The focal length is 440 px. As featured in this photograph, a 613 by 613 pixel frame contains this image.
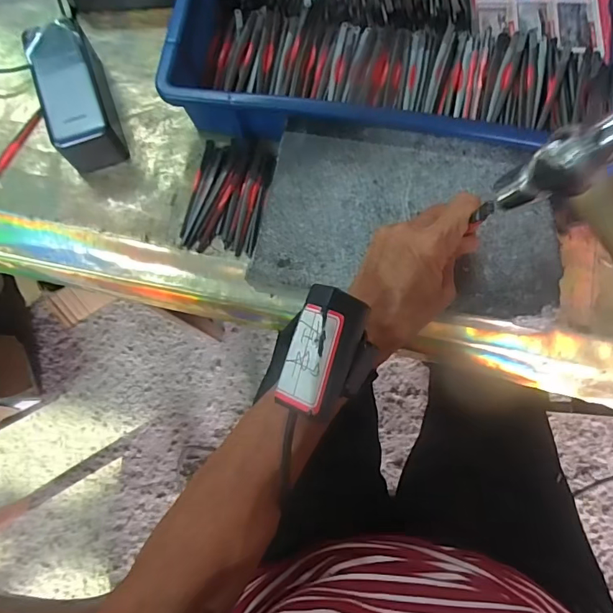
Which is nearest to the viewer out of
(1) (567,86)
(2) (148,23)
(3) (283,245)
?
(3) (283,245)

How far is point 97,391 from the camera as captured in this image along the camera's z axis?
0.908 metres

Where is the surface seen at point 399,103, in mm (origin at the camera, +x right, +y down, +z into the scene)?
(87, -190, 413)

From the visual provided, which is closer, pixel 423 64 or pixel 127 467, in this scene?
pixel 423 64

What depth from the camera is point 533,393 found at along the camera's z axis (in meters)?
0.446

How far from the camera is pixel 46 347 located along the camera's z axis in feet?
3.042

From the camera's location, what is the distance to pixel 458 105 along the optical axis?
40.4 cm

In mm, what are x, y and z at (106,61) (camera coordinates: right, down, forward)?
(-207, -255, 457)

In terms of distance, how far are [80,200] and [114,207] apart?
3.4 cm

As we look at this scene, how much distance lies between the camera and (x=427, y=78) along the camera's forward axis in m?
0.412

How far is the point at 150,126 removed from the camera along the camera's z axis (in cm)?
44.1

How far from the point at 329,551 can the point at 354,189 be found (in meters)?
0.286

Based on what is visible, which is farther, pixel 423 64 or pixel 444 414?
pixel 444 414

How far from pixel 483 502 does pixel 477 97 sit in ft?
1.246

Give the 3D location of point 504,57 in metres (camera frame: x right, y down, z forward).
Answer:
(0.181, -0.228, 0.404)

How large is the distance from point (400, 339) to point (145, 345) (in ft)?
2.498

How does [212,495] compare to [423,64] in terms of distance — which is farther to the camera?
[423,64]

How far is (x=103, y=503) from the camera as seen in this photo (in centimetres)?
87.3

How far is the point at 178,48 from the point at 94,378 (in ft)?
2.392

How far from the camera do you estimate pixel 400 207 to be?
1.197ft

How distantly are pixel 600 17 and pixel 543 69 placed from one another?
123 millimetres

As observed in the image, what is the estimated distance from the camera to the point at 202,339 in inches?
36.52

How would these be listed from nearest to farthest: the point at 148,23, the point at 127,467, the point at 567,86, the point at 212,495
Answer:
the point at 212,495
the point at 567,86
the point at 148,23
the point at 127,467
